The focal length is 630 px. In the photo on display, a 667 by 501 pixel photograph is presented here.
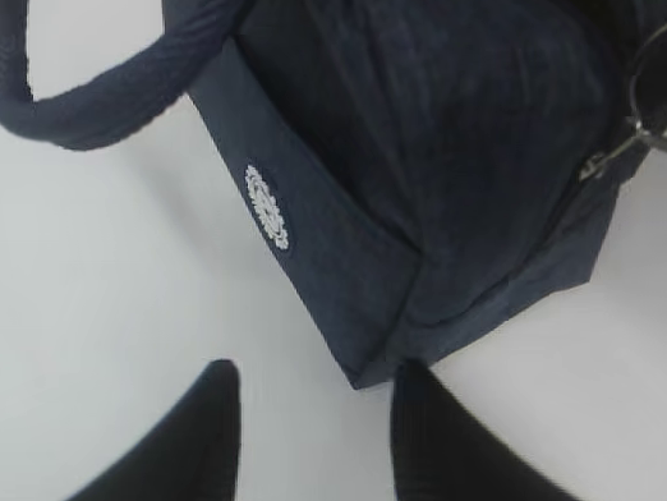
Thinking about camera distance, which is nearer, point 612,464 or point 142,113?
point 142,113

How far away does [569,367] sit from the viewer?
264mm

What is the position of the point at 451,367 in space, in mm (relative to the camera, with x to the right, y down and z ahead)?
(48, 48, 261)

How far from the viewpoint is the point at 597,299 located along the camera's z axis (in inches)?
10.78

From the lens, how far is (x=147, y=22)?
36.7 cm

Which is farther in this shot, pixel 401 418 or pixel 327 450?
pixel 327 450

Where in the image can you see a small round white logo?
(267, 206)

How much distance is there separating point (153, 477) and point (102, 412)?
20.1 cm

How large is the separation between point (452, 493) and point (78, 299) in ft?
0.800

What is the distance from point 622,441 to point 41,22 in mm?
374

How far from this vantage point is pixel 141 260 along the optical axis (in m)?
0.296

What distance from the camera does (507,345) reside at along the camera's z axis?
267 millimetres

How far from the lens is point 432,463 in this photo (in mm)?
93

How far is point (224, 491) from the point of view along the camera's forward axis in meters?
0.103

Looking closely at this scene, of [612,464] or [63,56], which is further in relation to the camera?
[63,56]

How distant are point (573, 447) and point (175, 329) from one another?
172mm

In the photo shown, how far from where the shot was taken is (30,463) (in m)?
0.246

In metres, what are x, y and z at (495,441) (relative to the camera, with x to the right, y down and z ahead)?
(0.022, 0.027, 0.089)
